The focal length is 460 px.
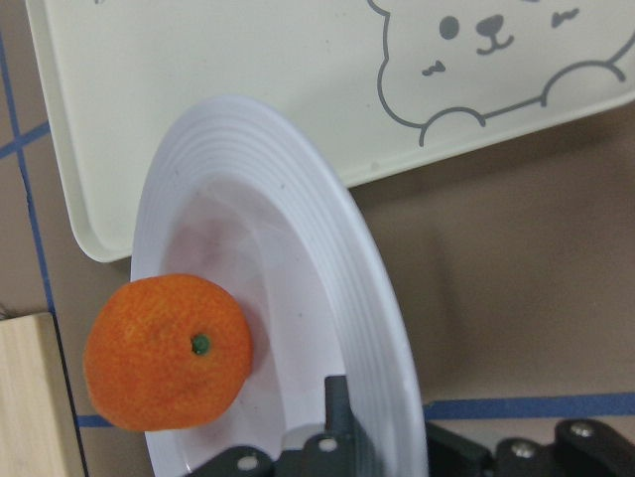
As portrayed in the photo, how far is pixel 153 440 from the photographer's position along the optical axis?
243mm

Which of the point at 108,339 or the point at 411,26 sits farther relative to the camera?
the point at 411,26

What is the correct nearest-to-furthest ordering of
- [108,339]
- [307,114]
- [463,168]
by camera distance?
1. [108,339]
2. [463,168]
3. [307,114]

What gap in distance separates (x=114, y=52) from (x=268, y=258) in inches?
9.01

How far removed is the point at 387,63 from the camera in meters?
0.233

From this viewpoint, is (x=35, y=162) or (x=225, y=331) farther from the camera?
(x=35, y=162)

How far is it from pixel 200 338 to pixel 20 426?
0.329m

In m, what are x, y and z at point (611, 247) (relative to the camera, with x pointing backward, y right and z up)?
(-0.194, 0.123, -0.004)

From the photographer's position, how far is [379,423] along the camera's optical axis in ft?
0.403

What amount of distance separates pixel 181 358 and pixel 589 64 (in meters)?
0.212

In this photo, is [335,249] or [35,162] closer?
[335,249]

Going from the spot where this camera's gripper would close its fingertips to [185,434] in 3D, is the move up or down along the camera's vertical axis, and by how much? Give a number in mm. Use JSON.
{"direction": "down", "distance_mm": 43}

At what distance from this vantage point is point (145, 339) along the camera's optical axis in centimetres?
19.1

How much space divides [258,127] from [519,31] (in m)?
0.131

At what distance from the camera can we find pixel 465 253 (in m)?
0.222

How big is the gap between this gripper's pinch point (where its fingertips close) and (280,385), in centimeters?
5.2

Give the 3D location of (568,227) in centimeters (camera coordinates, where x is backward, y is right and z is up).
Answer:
(-20.1, 10.8, 0.5)

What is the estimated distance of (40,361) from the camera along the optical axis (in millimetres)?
390

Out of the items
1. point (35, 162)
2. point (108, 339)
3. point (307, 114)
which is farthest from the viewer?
point (35, 162)

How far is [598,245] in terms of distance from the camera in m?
0.196

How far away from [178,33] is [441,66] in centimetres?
17.5

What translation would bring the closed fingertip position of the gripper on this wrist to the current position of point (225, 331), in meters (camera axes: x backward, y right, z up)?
(-0.050, -0.054, 0.015)

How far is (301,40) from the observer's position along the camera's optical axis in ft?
0.837

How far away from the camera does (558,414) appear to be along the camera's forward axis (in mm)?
207

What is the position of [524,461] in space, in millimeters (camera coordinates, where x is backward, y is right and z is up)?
(-102, 45, -49)

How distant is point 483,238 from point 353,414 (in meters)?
0.120

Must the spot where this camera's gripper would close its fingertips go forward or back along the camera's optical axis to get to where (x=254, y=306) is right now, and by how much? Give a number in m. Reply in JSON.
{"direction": "forward", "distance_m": 0.051}
